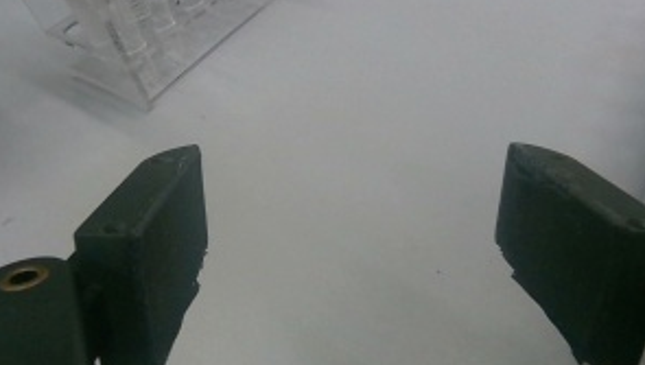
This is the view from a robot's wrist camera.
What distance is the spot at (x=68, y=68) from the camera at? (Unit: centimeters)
31.7cm.
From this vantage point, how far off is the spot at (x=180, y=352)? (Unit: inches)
7.3in.
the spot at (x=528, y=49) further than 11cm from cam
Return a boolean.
True
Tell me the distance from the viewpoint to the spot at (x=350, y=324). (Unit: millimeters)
186mm.
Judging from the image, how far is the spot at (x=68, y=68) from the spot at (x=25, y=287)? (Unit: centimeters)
29.7cm.
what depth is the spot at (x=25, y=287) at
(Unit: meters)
0.066m.
